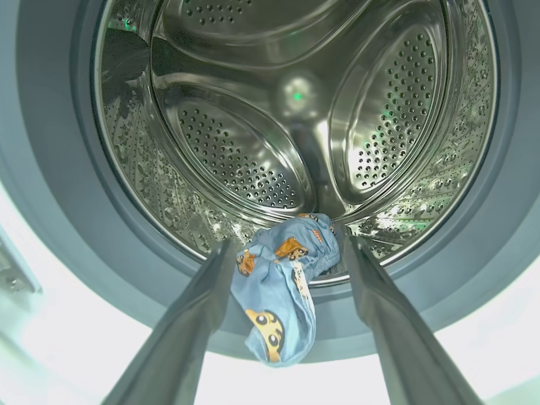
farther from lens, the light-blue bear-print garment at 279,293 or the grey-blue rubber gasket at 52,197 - The light-blue bear-print garment.
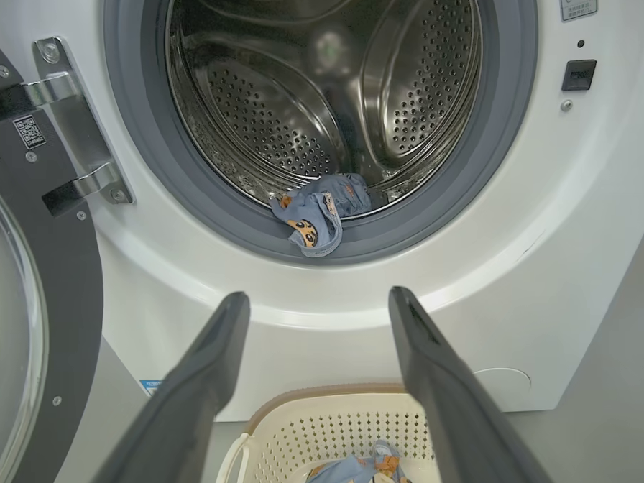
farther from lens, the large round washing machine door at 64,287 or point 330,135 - Point 330,135.
